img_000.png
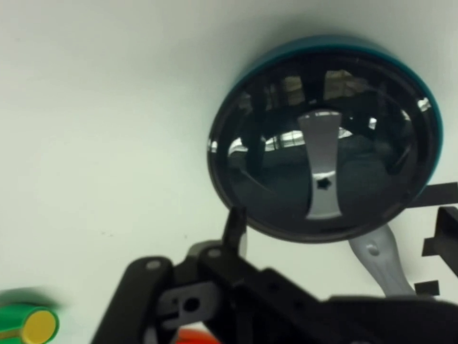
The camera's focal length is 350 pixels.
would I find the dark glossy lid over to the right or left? Right.
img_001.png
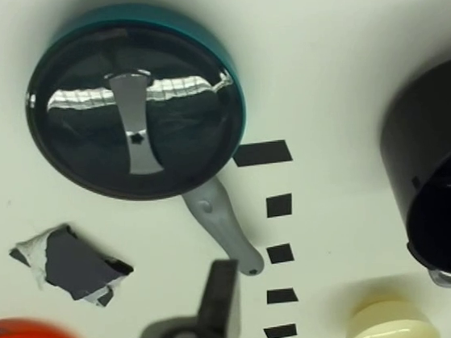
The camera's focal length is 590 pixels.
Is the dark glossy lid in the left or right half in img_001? Left.
